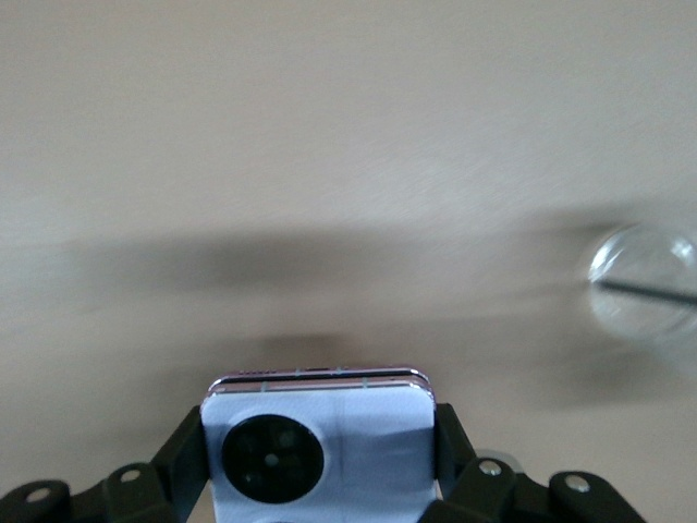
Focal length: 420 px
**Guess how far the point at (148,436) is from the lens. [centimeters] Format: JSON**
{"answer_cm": 22.2}

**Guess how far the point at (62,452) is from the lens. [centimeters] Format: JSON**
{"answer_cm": 22.3}

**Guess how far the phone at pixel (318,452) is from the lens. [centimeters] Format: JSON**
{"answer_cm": 12.9}

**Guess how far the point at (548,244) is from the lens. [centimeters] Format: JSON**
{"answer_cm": 21.2}

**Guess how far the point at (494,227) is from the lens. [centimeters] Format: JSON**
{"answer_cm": 21.2}

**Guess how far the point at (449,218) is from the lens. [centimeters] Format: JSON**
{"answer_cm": 21.2}

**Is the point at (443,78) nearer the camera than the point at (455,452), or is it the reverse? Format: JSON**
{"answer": "point at (455,452)"}

